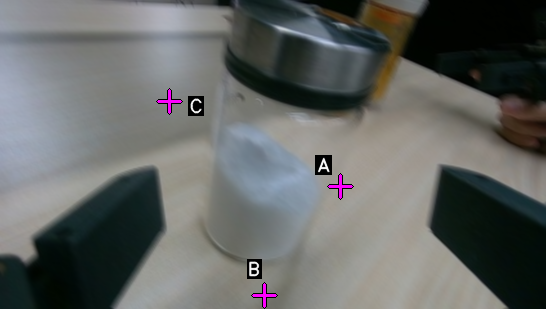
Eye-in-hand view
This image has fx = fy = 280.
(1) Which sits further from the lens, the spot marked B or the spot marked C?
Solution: the spot marked C
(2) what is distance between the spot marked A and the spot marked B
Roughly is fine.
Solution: roughly 127 mm
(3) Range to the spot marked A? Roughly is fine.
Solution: roughly 254 mm
